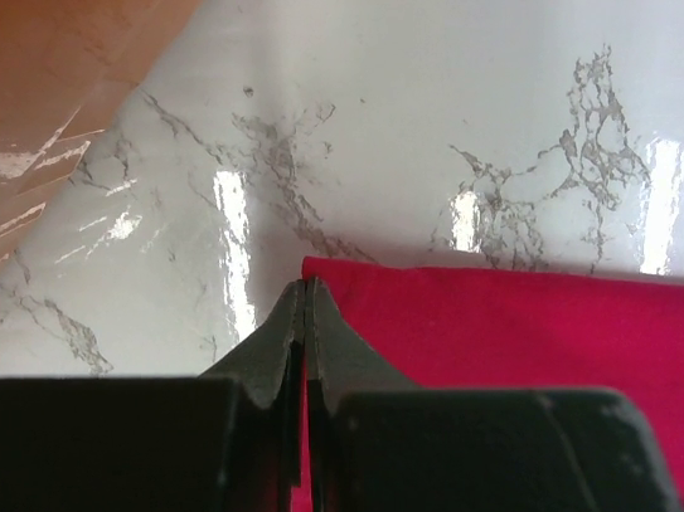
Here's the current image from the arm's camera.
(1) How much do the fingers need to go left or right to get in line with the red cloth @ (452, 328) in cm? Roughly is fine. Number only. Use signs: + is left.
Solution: -5
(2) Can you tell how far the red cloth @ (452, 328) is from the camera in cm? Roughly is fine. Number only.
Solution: 17
